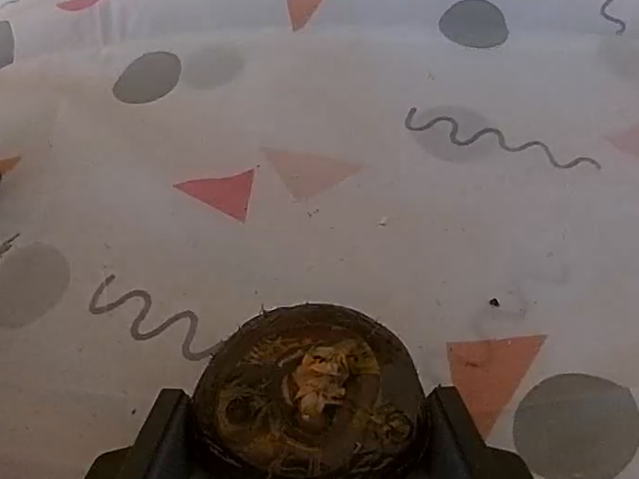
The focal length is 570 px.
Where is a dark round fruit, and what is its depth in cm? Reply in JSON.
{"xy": [311, 415], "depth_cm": 9.8}
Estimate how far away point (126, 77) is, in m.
0.22
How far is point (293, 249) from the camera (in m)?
0.16
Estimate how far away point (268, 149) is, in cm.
18.5
